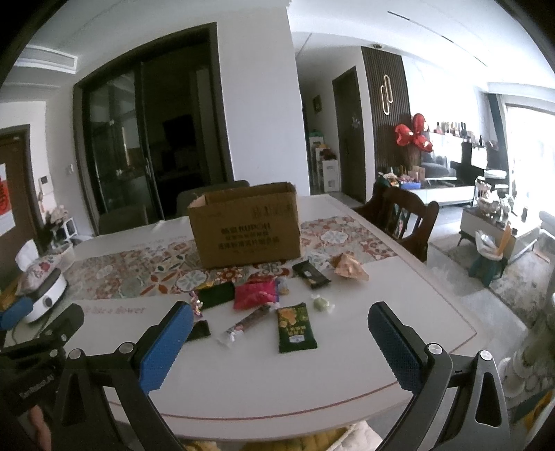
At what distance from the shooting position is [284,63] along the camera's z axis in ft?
4.170

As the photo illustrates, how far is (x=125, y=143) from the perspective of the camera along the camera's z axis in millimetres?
1422

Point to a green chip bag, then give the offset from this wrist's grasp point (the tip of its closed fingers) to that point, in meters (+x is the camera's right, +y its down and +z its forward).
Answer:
(295, 328), offset (0.020, 0.091, 0.159)

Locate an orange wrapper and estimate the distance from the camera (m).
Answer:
[348,266], 0.372 m

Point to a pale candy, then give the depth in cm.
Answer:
[322,303], 33.0 cm

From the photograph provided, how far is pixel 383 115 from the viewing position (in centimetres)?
219.6

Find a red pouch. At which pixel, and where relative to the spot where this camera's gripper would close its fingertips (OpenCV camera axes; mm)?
(256, 294), offset (-42, 57, 218)

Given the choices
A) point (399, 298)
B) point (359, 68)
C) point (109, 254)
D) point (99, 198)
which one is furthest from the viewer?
point (359, 68)

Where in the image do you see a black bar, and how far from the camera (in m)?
[310, 274], 0.407 m

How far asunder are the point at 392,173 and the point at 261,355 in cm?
264.4

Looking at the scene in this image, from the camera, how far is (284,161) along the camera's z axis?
1.616 metres

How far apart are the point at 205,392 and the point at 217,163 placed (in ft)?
5.684

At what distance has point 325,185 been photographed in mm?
3787

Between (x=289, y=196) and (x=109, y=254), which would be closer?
(x=289, y=196)

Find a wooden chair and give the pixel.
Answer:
(404, 217)

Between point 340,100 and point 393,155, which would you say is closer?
point 393,155

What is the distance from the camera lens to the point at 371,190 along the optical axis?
2745 mm

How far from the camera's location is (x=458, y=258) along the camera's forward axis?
1.470 meters

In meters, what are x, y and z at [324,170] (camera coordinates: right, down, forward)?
(0.777, -1.225, 3.669)

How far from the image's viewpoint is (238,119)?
1424 millimetres

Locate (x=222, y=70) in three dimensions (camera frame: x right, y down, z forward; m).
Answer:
(-0.454, -1.299, 1.226)

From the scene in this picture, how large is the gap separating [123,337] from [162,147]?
1.775 meters

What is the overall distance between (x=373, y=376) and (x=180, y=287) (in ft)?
1.317
